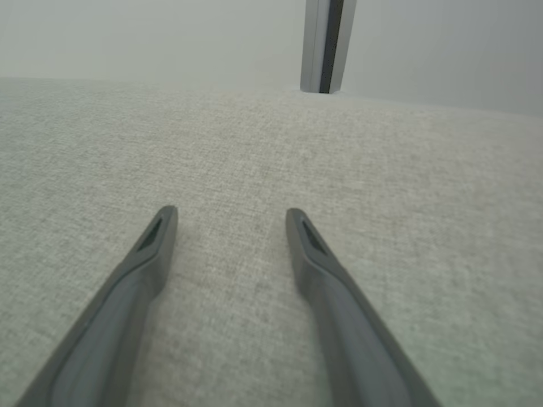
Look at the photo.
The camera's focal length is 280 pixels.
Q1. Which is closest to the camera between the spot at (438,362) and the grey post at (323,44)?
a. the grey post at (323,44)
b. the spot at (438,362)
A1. b

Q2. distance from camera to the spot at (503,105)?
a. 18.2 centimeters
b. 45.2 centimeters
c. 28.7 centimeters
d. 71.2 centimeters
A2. b

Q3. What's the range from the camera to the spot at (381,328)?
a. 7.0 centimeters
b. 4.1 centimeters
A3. a

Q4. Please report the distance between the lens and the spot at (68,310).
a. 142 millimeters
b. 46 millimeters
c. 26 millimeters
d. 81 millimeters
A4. d

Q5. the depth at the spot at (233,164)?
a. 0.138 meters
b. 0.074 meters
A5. a

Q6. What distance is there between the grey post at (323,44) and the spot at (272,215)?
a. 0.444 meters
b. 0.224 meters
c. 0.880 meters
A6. a

